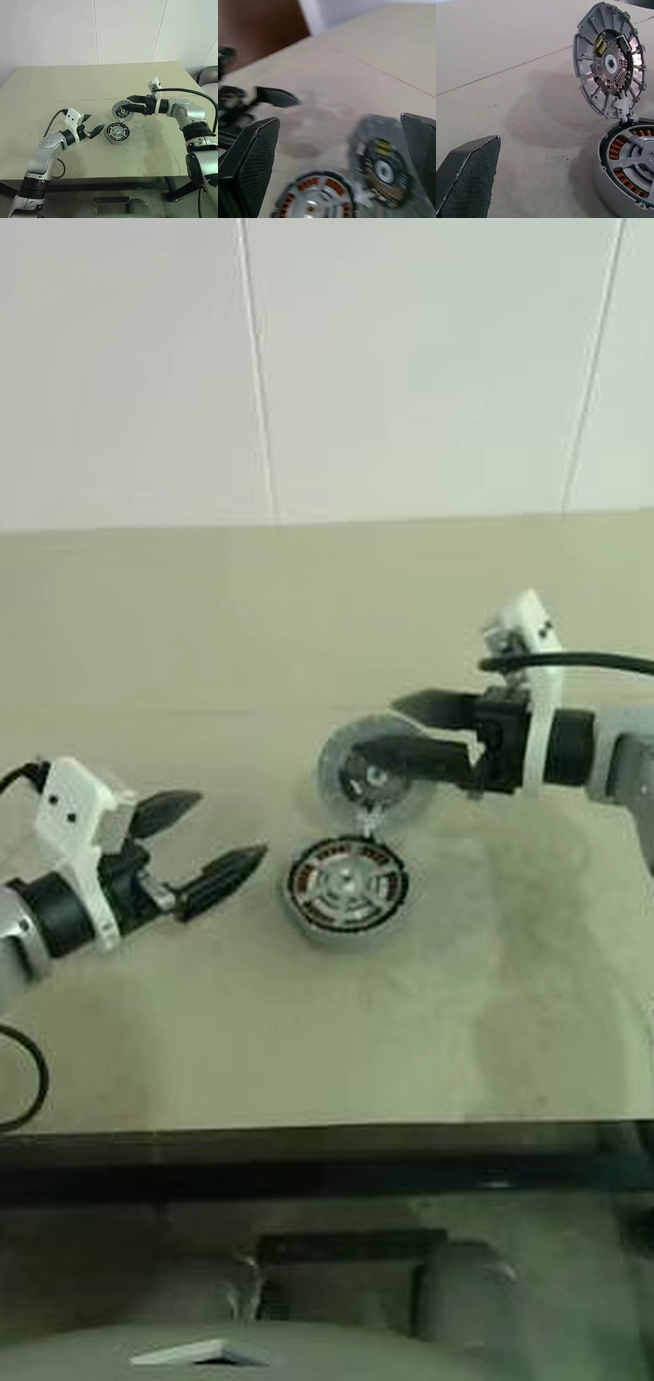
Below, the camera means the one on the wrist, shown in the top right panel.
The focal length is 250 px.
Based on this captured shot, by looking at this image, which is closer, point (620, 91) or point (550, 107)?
point (620, 91)

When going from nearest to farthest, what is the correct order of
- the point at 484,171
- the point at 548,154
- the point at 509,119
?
the point at 484,171 → the point at 548,154 → the point at 509,119

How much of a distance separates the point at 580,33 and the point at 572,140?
0.315 feet

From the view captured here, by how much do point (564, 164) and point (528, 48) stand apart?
23.8 cm

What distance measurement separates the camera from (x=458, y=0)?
622mm

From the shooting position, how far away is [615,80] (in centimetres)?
20.4

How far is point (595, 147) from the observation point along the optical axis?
0.22 m

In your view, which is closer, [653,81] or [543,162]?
[543,162]

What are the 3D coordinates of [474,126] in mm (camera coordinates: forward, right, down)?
(238, -67, 17)

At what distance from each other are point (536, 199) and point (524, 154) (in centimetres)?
4.5

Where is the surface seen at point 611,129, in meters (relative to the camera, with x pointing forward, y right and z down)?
(0.199, 0.056, 0.018)

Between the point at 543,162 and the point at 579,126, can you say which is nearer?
the point at 543,162

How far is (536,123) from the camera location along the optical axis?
243 millimetres

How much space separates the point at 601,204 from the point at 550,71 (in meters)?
0.20

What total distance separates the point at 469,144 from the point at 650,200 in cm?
11.8

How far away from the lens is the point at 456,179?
0.07 meters

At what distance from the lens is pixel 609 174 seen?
16.5 cm

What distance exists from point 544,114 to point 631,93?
0.09 metres

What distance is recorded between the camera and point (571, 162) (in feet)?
0.67

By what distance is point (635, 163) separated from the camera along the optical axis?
17.0cm

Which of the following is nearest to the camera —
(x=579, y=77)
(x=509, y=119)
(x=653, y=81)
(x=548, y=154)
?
(x=579, y=77)

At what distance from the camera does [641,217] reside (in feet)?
0.48

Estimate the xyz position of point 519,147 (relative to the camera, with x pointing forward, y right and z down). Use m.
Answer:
(0.216, -0.022, 0.034)
